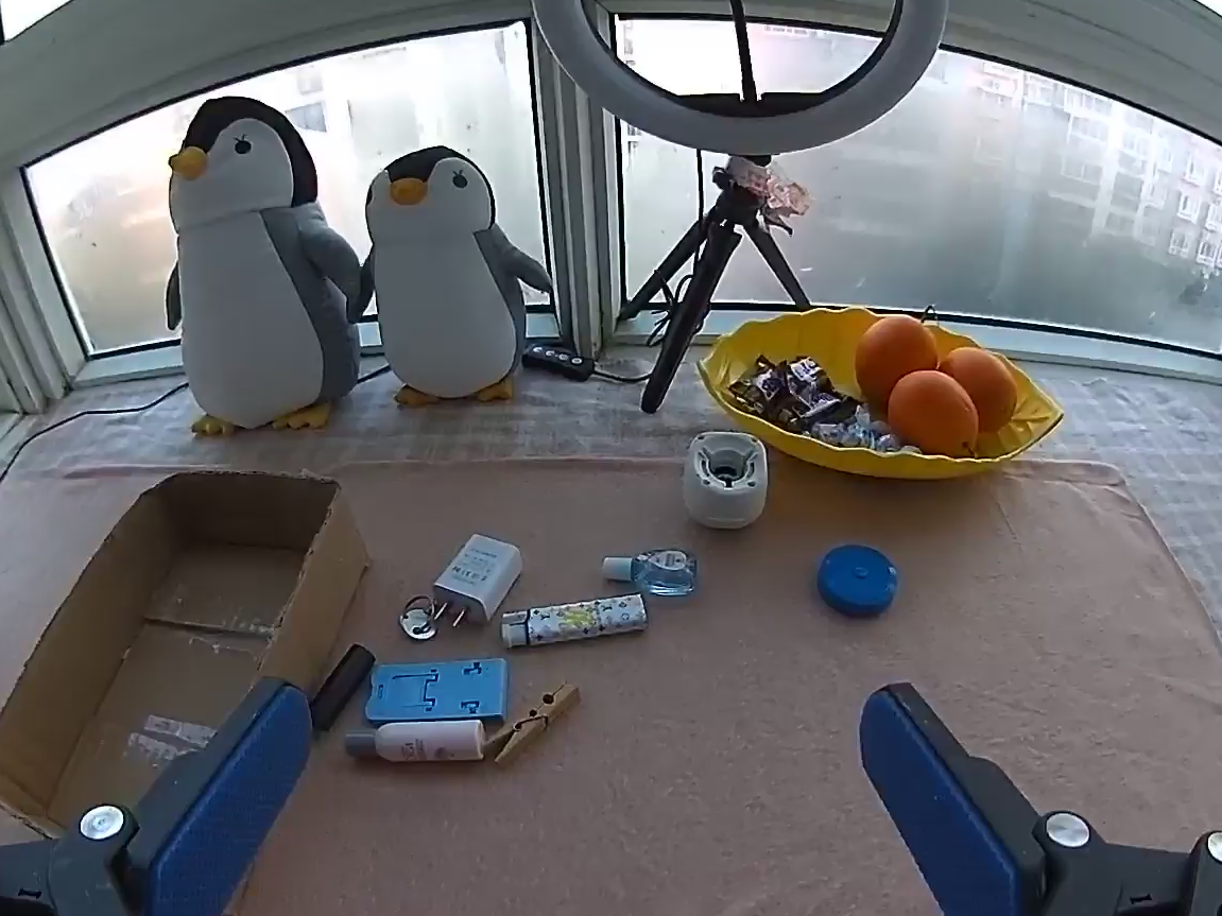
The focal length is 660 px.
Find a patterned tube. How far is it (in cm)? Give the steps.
Position in the image: (575, 619)
Edge pixels: (500, 632), (647, 611)
Span in the image = √((647 − 500)² + (632 − 611)²) = 148 px
Physical span ≈ 8.4 cm
Distance from the camera = focal length × physical span / span in the image = 660 × 8.4 / 148 = 37.5 cm
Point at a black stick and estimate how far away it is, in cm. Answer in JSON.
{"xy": [344, 685], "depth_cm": 33.5}
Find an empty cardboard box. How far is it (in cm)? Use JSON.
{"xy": [50, 683], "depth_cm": 29.1}
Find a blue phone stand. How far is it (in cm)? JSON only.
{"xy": [437, 690], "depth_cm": 33.8}
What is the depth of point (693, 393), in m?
0.55
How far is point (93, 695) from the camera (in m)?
0.32
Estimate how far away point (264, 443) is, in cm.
53.8
